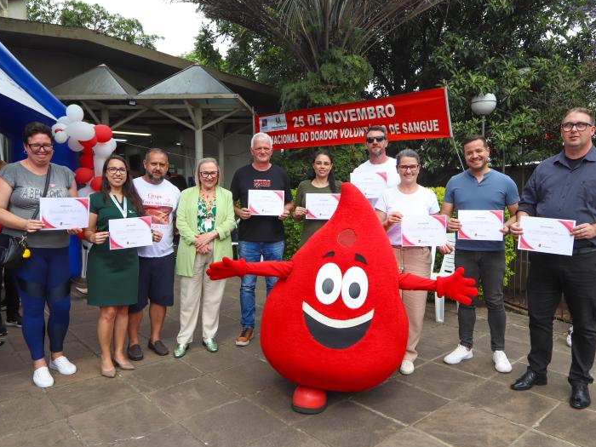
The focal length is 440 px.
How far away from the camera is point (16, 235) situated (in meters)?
3.33

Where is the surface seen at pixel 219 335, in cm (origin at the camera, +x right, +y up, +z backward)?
(-83, -119, -466)

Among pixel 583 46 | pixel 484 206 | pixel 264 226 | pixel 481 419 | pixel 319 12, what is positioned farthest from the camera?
pixel 583 46

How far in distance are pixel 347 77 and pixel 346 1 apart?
1.41 metres

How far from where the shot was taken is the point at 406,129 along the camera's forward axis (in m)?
8.09

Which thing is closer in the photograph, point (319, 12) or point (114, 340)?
point (114, 340)

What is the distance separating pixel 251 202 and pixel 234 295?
281 cm

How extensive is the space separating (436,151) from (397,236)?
696cm

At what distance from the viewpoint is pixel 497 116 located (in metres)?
10.0

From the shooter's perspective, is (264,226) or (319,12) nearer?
(264,226)

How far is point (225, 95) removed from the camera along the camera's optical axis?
8654mm

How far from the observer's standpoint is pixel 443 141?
988 cm

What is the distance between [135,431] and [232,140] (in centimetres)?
1164

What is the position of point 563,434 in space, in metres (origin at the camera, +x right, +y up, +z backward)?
(1.63, -1.30, -2.63)

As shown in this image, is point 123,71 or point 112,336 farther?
point 123,71

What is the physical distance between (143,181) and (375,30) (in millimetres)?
7492

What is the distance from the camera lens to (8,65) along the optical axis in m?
4.27

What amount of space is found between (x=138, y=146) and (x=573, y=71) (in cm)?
1126

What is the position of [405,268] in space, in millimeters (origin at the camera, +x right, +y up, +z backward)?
(908, -380, -3638)

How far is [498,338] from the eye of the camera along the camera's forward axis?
369 centimetres

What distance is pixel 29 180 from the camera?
3.36 meters

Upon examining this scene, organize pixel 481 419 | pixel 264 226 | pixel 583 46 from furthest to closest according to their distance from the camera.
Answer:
pixel 583 46 > pixel 264 226 > pixel 481 419

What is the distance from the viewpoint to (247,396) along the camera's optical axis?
3.22 meters
